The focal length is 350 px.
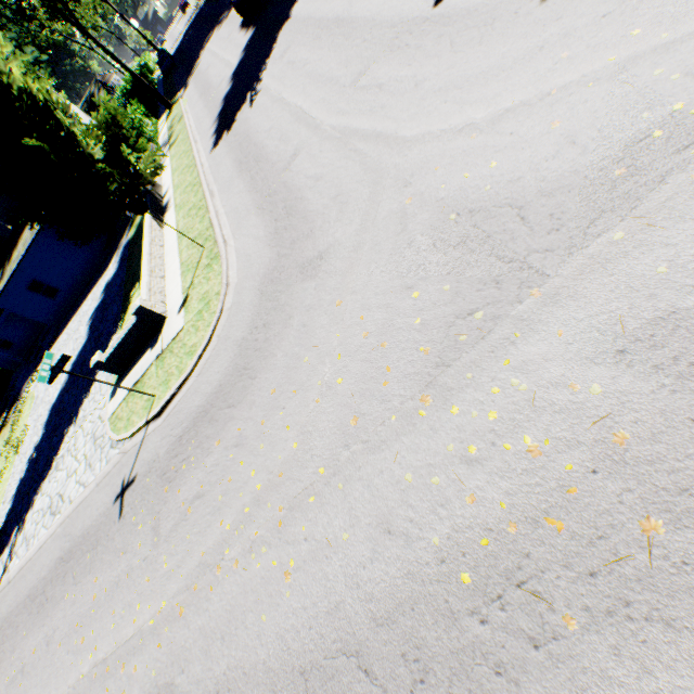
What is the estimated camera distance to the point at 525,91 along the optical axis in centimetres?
520

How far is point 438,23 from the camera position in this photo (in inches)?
296

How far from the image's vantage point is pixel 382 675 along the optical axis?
350cm

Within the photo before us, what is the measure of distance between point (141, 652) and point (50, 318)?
26.2 metres

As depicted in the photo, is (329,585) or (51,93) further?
(51,93)

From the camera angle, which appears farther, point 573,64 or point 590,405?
point 573,64

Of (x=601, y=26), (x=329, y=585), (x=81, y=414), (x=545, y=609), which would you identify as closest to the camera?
(x=545, y=609)

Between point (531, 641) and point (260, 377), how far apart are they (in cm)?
533

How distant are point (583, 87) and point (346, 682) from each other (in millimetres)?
7719

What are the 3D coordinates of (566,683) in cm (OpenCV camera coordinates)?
(170, 261, 269)

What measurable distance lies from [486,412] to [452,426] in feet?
1.35

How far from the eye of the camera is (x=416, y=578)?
363cm

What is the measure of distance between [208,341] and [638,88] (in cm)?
872

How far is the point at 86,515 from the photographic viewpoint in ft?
30.9

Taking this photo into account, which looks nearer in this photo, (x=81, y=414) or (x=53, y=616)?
(x=53, y=616)

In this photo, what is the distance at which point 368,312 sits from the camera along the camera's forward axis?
5539 mm

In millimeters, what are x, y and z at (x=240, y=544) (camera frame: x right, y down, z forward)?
(-1663, 3081, 5402)

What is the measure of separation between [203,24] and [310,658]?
57.8 metres

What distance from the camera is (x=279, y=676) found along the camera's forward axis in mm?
4195

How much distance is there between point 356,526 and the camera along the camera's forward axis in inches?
169

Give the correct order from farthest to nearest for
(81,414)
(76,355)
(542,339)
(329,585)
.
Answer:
(76,355) > (81,414) > (329,585) > (542,339)

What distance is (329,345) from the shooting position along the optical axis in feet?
19.1

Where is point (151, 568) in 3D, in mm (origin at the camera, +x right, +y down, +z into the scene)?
(-3757, 4256, 6660)
